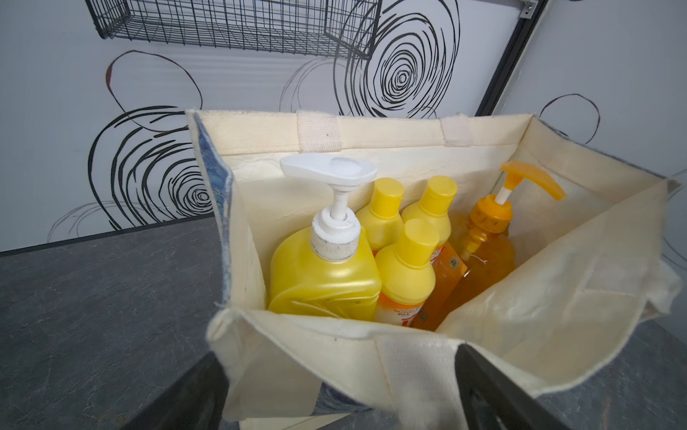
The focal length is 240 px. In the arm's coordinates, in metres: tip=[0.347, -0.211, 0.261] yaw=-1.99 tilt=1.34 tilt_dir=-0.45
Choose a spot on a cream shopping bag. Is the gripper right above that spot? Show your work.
Cream shopping bag: pixel (390, 138)
Going straight down, the gripper lands: below the picture
Error right in the picture ≈ 0.049 m
Error up in the picture ≈ 0.194 m
Picture right, in the arm's axes = (cos(yaw), sin(yaw)) = (cos(-1.99), sin(-1.99)) = (-0.407, -0.913)
Picture up, in the arm's axes = (-sin(yaw), cos(yaw)) = (0.913, -0.407)
Move = error right * picture right + error up * picture up = 0.049 * (-0.407, -0.913) + 0.194 * (0.913, -0.407) = (0.157, -0.124) m
Goal = tip + move = (0.347, -0.211) + (0.157, -0.124) = (0.504, -0.335) m
Length of the move = sqrt(0.157^2 + (-0.124)^2) = 0.200 m
Lined up (within 0.02 m)? 0.200 >= 0.02, so no
